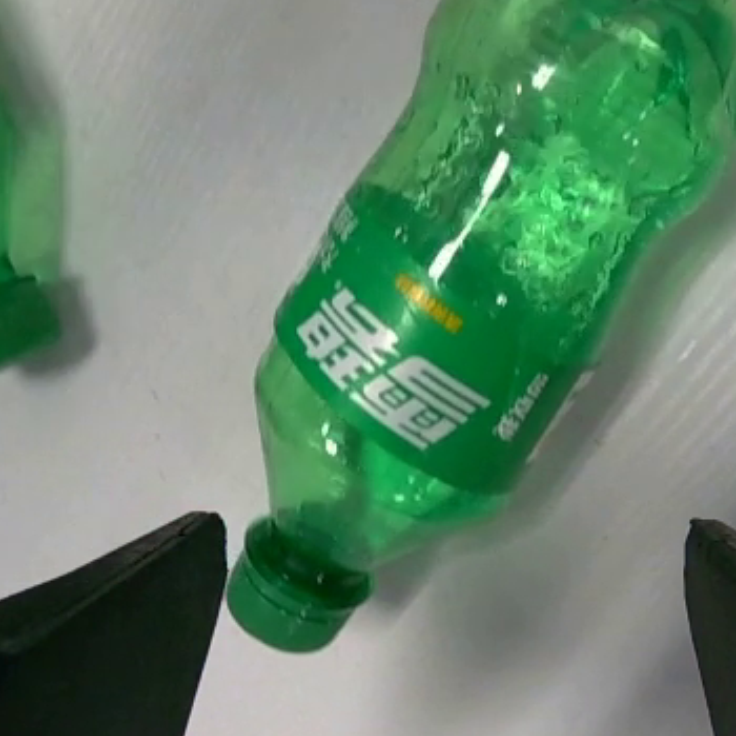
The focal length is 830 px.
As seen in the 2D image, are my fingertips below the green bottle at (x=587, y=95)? Yes.
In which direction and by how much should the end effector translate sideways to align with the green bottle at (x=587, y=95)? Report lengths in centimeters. Just about 2.3 cm to the right.
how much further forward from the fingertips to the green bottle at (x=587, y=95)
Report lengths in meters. Roughly 0.049 m.
